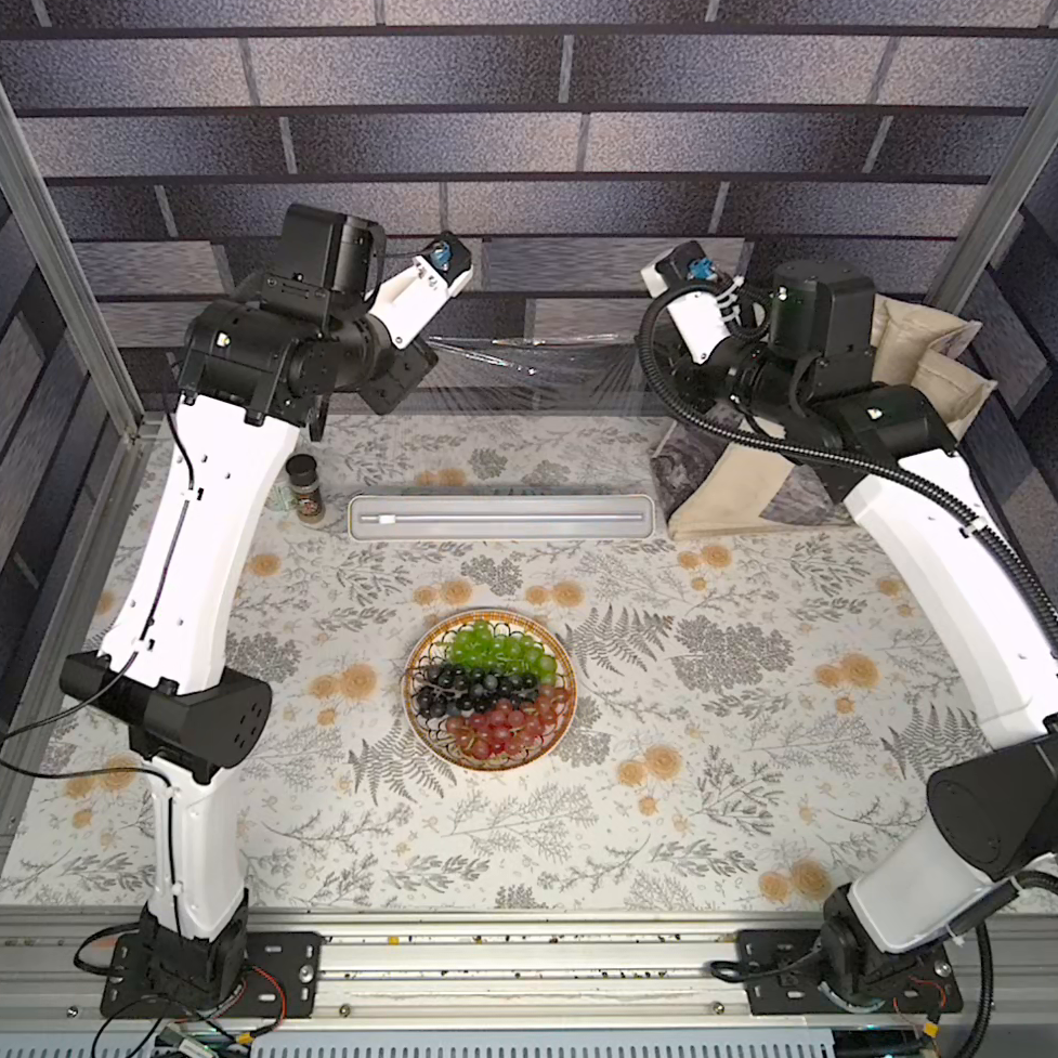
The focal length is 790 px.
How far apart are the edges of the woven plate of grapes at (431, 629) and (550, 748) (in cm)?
19.7
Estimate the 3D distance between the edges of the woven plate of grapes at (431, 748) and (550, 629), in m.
0.197
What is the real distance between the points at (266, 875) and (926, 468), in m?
0.725
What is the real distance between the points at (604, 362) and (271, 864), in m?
0.820
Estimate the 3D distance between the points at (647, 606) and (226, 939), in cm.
60.5
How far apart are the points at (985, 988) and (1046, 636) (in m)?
0.479
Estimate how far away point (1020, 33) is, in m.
0.847
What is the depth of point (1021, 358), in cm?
95.9
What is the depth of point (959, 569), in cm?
48.1
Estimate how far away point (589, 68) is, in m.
0.885
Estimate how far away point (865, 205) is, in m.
1.010
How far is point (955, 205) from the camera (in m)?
1.001
